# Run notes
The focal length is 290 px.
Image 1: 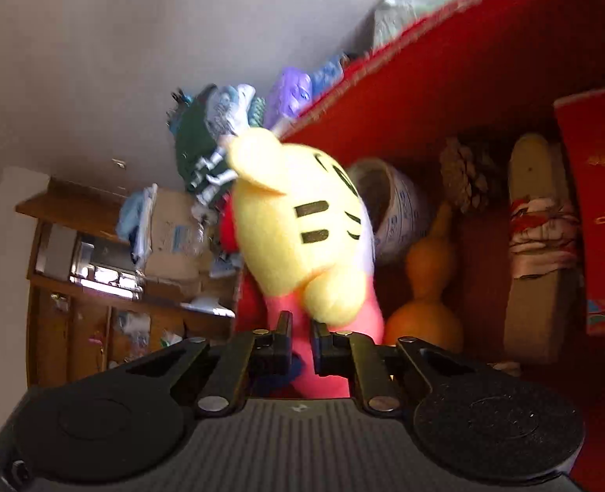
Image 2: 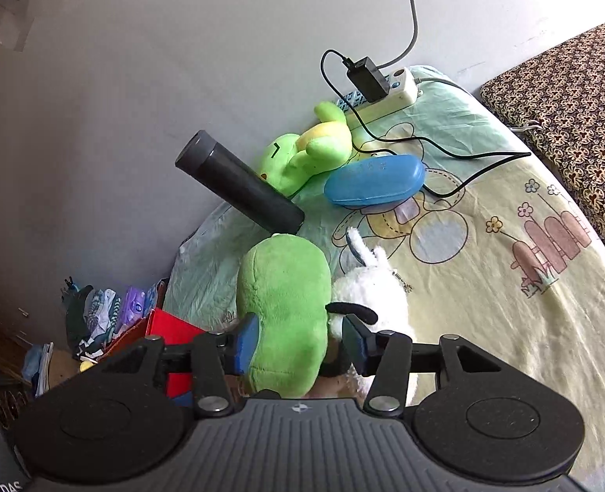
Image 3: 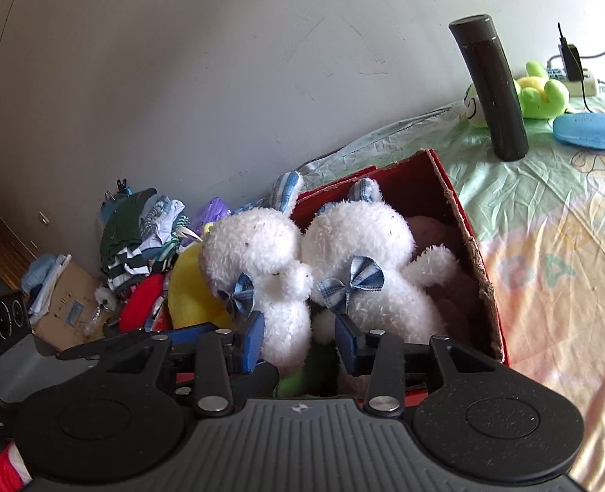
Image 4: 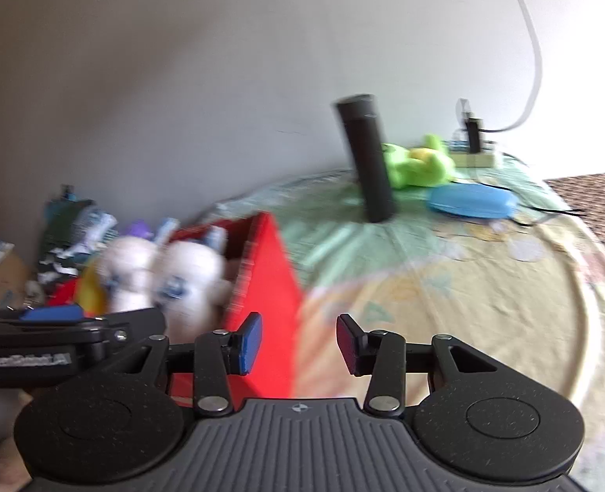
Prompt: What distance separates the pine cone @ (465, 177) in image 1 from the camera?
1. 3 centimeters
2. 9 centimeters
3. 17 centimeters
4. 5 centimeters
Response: 3

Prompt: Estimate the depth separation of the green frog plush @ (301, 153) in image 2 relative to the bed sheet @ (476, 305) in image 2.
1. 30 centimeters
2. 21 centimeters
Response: 2

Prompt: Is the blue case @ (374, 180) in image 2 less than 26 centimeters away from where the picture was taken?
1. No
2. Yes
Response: 1

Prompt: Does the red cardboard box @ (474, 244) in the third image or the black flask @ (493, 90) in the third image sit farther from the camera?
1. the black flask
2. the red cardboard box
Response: 1

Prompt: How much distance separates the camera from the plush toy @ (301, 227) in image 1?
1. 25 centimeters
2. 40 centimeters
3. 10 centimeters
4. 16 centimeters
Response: 4

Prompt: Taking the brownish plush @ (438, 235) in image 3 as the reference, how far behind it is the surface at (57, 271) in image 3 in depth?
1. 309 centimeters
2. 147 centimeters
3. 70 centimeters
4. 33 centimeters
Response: 3

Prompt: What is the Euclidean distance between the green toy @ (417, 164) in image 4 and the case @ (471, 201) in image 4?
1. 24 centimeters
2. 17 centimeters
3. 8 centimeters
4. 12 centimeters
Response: 4

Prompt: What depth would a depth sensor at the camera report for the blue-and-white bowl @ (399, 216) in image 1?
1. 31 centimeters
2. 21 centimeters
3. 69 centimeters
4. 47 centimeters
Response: 2

